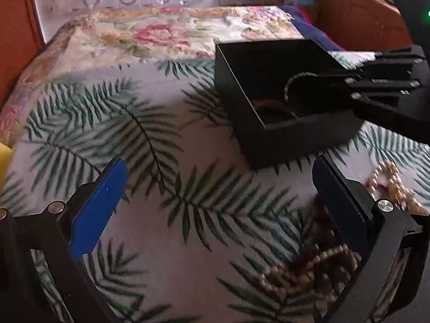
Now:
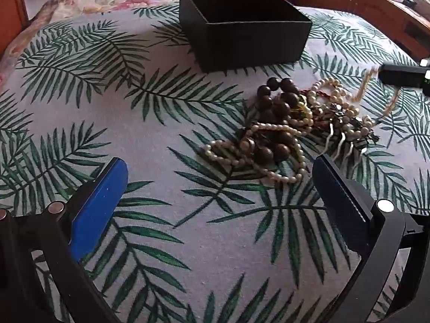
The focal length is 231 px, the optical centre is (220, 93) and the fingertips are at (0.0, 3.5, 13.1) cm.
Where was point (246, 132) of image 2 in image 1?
[306, 264]
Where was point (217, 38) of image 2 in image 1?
[271, 139]
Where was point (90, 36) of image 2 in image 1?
[107, 103]
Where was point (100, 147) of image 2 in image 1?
[137, 275]
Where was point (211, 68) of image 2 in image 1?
[261, 166]
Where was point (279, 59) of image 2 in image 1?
[334, 142]
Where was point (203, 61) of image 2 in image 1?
[249, 152]
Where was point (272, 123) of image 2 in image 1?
[333, 246]
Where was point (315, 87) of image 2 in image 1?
[373, 180]
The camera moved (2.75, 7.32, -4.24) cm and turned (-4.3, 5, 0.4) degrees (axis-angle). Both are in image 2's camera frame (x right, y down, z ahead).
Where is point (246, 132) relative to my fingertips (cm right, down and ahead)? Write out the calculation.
Match in image 1: (306, 264)
Lens distortion: too large to triangulate
Estimated depth ≈ 16.7 cm
Right of the camera = (x - centre x) * depth / focal length = (246 - 220) * 16.7 / 231 = 1.9 cm
Down from the camera = (y - centre y) * depth / focal length = (132 - 93) * 16.7 / 231 = 2.8 cm
Offset = (right, down, depth) - fingertips = (1.9, 2.8, 16.7) - (0.0, 3.5, 13.1) = (1.9, -0.7, 3.6) cm
If I closed now, would that point be between the fingertips? no
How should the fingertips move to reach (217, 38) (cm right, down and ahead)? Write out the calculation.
Match in image 1: (271, 139)
Lens distortion: small
With the camera's turn undone = (271, 139) rotated by (4.3, -5, -0.4) degrees = (250, 120)
Parallax in y = 120 - 38 = 82 px
Pixels from centre = 120 - 93 = 27 px
Depth = (focal length * move down - pixels from centre * move ahead) / parallax = (231 * 7.32 - 27 * (-4.24)) / 82 = (1690.92 - (-114.48)) / 82 = 1805.4 / 82 = 22.0 cm
Right of the camera = (x - centre x) * depth / focal length = (217 - 220) * 22.0 / 231 = -0.3 cm
Down from the camera = (y - centre y) * depth / focal length = (38 - 93) * 22.0 / 231 = -5.2 cm
Offset = (right, down, depth) - fingertips = (-0.3, -5.2, 22.0) - (0.0, 3.5, 13.1) = (-0.3, -8.7, 8.9) cm
If I closed now, would that point be between the fingertips? no
